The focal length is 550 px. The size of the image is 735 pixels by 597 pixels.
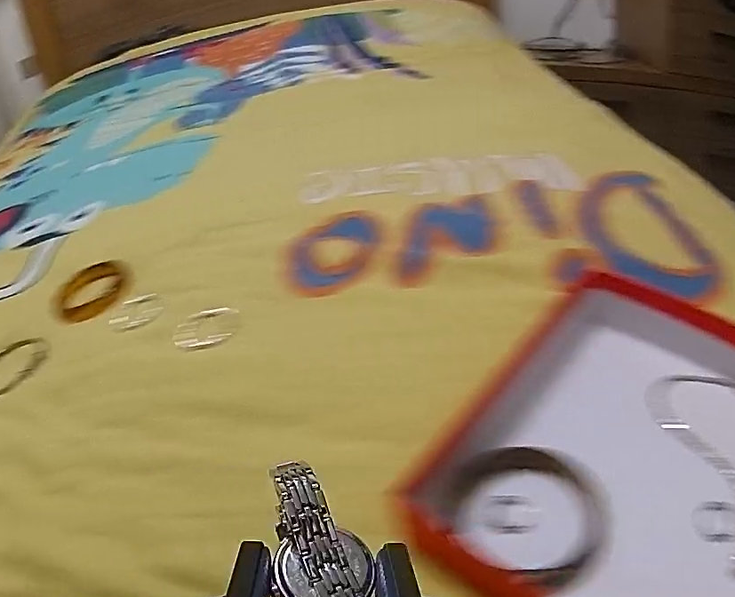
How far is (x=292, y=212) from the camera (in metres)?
0.519

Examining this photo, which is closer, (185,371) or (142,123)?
(185,371)

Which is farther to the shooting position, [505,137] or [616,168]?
[505,137]

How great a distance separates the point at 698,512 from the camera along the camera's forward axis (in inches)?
8.81

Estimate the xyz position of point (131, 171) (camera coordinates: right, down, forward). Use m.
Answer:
(-0.341, -0.201, 0.748)

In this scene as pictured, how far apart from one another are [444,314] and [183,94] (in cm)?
102.7

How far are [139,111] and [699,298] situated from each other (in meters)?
1.149

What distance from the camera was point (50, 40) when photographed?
1593 millimetres

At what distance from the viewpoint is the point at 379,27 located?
128.1 cm

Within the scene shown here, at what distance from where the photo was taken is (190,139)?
82.8 centimetres

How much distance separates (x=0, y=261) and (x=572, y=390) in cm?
65.1

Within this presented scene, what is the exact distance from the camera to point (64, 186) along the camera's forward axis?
0.778 metres

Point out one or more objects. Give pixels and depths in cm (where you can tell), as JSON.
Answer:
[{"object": "silver watch", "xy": [316, 556], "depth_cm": 10.5}, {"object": "dark bangle", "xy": [531, 513]}, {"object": "yellow bedspread", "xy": [150, 576], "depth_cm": 22.9}]

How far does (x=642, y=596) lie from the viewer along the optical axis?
19.5 centimetres

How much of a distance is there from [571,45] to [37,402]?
1869mm

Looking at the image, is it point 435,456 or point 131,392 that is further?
point 131,392

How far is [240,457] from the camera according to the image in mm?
287

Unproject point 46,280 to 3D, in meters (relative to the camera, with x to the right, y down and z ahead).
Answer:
(-0.331, -0.034, 0.506)
